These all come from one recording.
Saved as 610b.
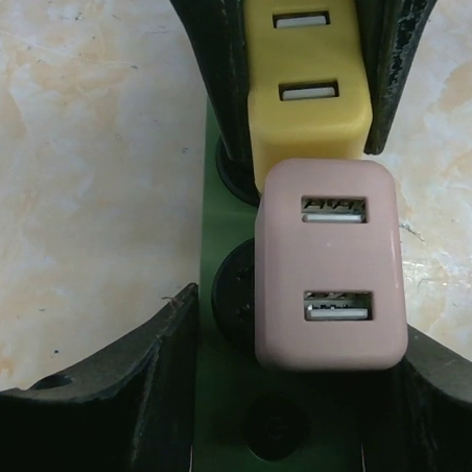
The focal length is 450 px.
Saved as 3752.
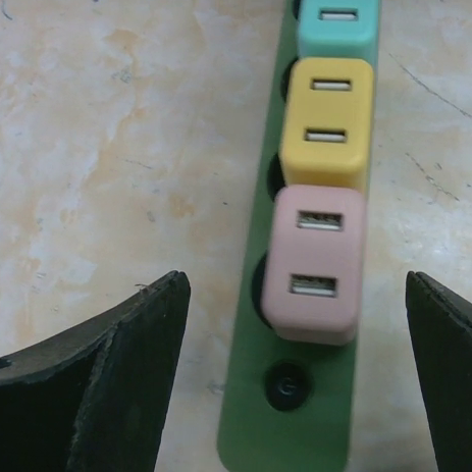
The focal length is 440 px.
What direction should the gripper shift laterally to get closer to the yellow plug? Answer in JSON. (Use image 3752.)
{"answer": "right"}

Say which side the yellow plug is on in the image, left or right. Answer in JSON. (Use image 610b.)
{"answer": "right"}

